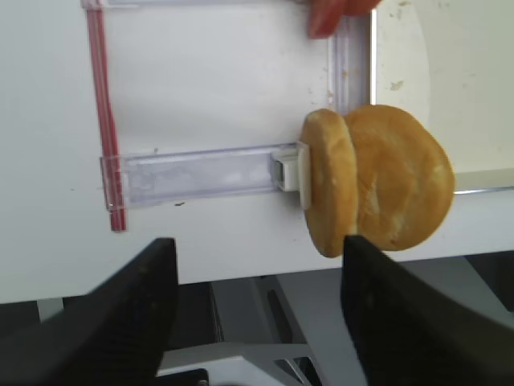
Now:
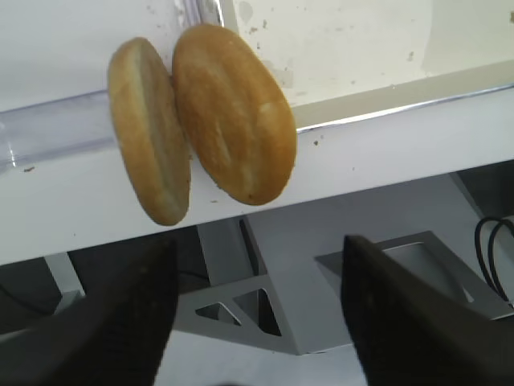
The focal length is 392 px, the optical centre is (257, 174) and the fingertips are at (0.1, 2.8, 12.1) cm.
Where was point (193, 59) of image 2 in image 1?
[366, 129]
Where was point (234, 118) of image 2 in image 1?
[401, 175]
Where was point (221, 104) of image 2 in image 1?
[388, 164]
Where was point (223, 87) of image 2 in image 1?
[396, 151]
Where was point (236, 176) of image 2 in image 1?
[381, 224]
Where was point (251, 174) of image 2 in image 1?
[402, 222]
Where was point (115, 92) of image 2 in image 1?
[333, 143]
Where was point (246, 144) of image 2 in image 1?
[407, 197]
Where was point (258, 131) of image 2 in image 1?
[426, 186]
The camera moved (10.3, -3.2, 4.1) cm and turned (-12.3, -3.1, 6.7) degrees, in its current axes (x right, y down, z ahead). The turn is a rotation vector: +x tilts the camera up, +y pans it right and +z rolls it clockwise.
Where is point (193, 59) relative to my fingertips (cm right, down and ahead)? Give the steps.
Match in image 1: (366, 129)
Lens distortion: small
Without the rotation = (366, 129) rotated by (12.3, 3.1, -6.7) degrees = (384, 24)
Parallax in x = 384 − 193 = 191 px
Pixels from centre = 384 − 257 = 127 px
Depth = (focal length × move right − pixels from centre × move ahead) / parallax = (392 × 10.3 − 127 × 4.1) / 191 = (4037.6 − 520.7) / 191 = 3516.9 / 191 = 18.4 cm
Right of the camera = (x − centre x) × depth / focal length = (193 − 257) × 18.4 / 392 = -3.0 cm
Down from the camera = (y − centre y) × depth / focal length = (59 − 174) × 18.4 / 392 = -5.4 cm
Offset = (right, down, depth) − fingertips = (-3.0, -5.4, 18.4) − (0.1, 2.8, 12.1) = (-3.1, -8.2, 6.3) cm
Between the fingers? no
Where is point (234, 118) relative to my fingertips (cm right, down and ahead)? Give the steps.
Match in image 1: (401, 175)
Lens distortion: small
Without the rotation = (401, 175) rotated by (12.3, 3.1, -6.7) degrees = (424, 70)
Parallax in x = 424 − 234 = 190 px
Pixels from centre = 424 − 257 = 167 px
Depth = (focal length × move right − pixels from centre × move ahead) / parallax = (392 × 10.3 − 167 × 4.1) / 190 = (4037.6 − 684.7) / 190 = 3352.9 / 190 = 17.6 cm
Right of the camera = (x − centre x) × depth / focal length = (234 − 257) × 17.6 / 392 = -1.0 cm
Down from the camera = (y − centre y) × depth / focal length = (118 − 174) × 17.6 / 392 = -2.5 cm
Offset = (right, down, depth) − fingertips = (-1.0, -2.5, 17.6) − (0.1, 2.8, 12.1) = (-1.1, -5.3, 5.5) cm
Between the fingers? no
